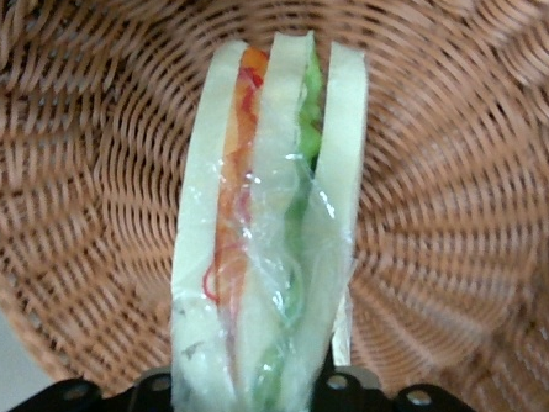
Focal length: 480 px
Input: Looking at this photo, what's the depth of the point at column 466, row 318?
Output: 0.225 metres
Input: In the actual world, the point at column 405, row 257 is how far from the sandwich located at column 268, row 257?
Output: 0.119 metres
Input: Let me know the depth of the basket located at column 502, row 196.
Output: 0.196 metres
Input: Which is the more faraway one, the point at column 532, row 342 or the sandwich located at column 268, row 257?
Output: the point at column 532, row 342
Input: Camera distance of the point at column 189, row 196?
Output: 0.125 metres
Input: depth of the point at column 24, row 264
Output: 0.238 metres
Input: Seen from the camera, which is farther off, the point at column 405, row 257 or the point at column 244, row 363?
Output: the point at column 405, row 257
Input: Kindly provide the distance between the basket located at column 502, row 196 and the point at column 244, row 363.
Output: 0.138 metres
